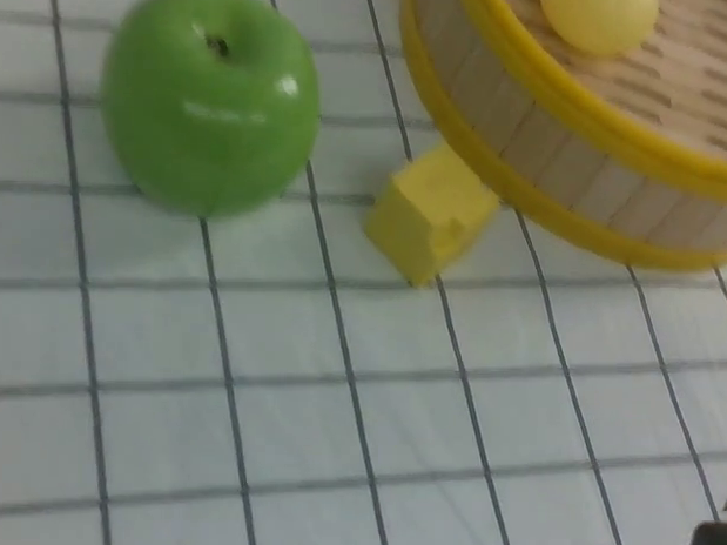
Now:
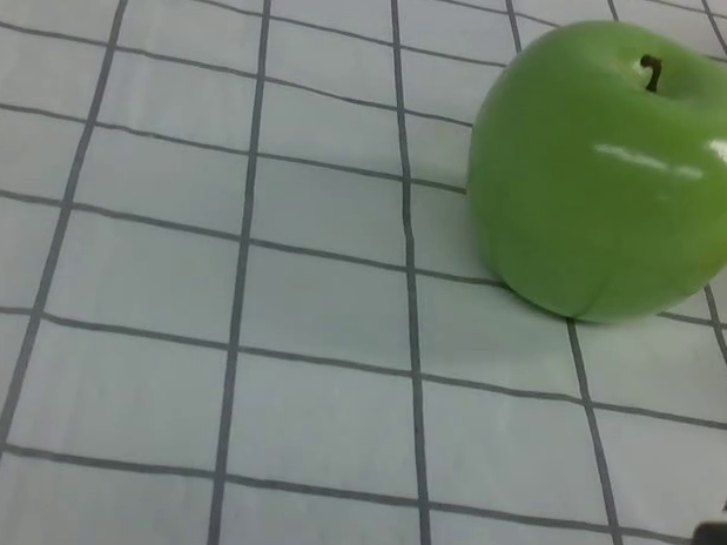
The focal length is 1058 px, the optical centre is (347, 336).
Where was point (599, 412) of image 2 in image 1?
[222, 293]
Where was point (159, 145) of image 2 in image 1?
out of view
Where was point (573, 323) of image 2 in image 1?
[204, 220]
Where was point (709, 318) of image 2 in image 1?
[309, 193]
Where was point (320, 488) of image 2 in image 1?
[18, 387]
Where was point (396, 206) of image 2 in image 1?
[58, 129]
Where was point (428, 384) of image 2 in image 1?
[93, 292]
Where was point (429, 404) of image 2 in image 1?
[94, 307]
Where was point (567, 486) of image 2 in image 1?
[196, 355]
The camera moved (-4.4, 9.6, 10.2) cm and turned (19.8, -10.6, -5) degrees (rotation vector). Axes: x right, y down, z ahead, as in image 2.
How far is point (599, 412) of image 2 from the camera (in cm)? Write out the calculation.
Match in image 1: (222, 293)
Lens distortion: small
Without the rotation = (222, 293) rotated by (-19.8, 10.6, 5) degrees = (407, 666)
Disparity in y = 666 − 412 = 254 px
Pixels from centre = 666 − 336 = 330 px
Depth = (focal length × move down − pixels from centre × move ahead) / disparity = (1058 × 9.6 − 330 × 10.2) / 254 = (10156.8 − 3366) / 254 = 6790.8 / 254 = 26.7 cm
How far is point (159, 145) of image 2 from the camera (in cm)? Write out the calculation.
Match in image 1: out of view, so can't triangulate
Estimated depth ≈ 29.9 cm
